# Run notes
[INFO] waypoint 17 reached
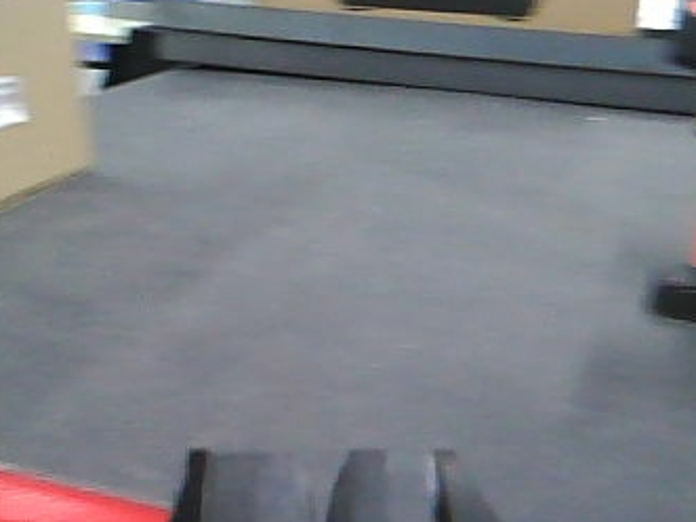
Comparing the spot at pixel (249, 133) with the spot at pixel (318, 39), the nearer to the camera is the spot at pixel (249, 133).
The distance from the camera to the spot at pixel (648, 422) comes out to forty-nine centimetres.
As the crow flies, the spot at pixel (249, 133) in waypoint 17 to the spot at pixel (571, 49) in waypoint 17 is thirty-eight centimetres.
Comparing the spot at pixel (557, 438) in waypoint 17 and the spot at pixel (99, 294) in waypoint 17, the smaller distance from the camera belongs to the spot at pixel (557, 438) in waypoint 17.
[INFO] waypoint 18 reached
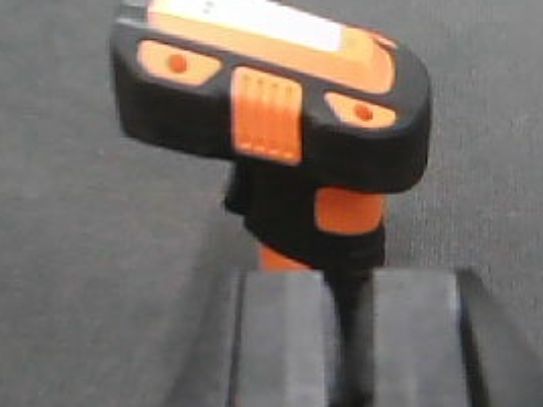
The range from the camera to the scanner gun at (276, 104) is thirty centimetres.
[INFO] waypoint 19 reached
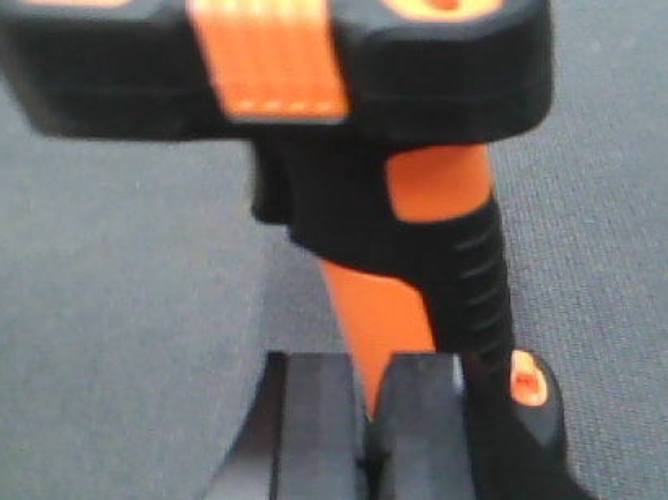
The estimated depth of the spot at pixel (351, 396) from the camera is ten centimetres.
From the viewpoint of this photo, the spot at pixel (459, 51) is thirteen centimetres away.
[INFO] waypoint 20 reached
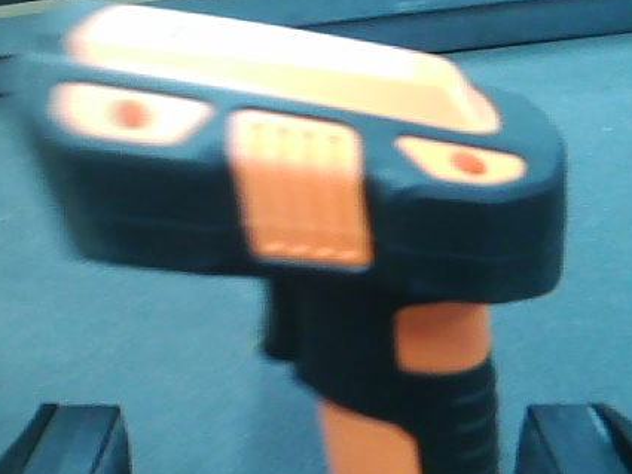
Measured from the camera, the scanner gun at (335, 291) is fifteen centimetres away.
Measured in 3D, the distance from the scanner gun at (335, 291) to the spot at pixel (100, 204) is five centimetres.
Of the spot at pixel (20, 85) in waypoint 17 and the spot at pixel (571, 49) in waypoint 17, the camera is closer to the spot at pixel (20, 85) in waypoint 17.
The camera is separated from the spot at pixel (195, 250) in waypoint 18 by fifty centimetres.
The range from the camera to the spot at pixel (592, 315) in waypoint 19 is twenty-eight centimetres.
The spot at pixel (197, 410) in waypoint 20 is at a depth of thirty-two centimetres.
